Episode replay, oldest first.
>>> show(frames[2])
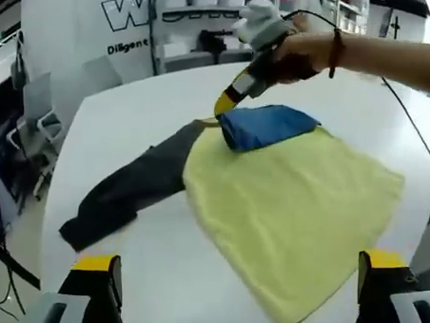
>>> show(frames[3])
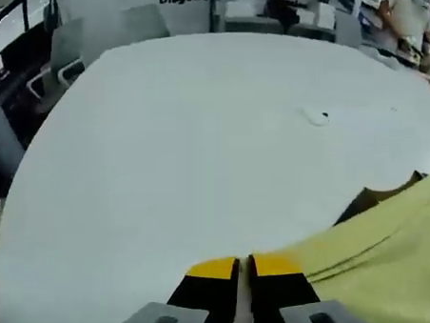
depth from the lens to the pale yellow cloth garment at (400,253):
10cm
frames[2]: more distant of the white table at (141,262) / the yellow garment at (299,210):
the yellow garment
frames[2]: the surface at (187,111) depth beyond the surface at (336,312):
41cm
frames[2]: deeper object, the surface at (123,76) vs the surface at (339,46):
the surface at (123,76)
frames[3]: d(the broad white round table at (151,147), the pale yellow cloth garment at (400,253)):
27cm
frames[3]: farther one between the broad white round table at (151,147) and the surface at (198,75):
the surface at (198,75)
